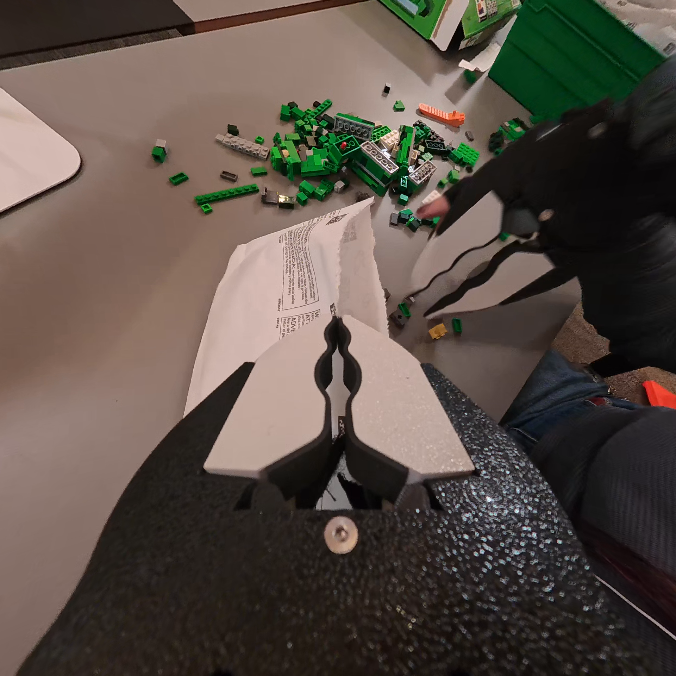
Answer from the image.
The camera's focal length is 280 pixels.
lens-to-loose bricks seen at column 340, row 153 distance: 30.2 centimetres.
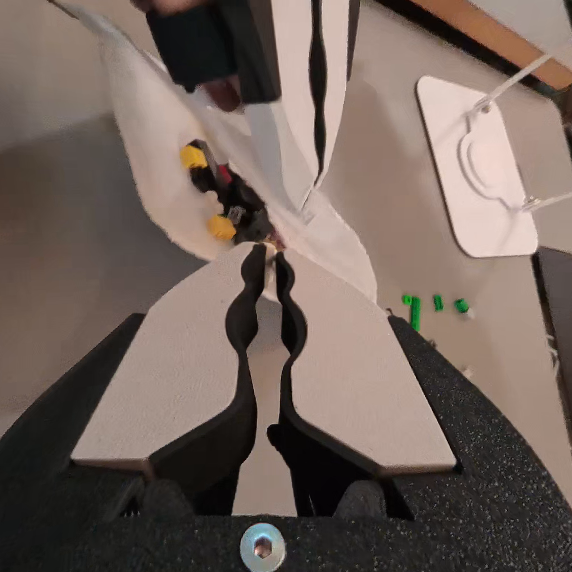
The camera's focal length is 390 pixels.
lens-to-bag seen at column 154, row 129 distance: 19.5 centimetres.
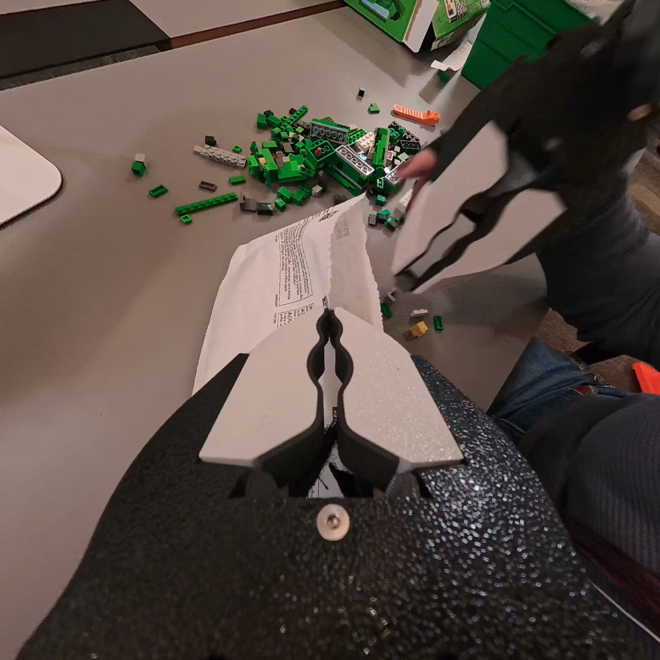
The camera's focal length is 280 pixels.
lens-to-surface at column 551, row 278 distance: 32.0 centimetres.
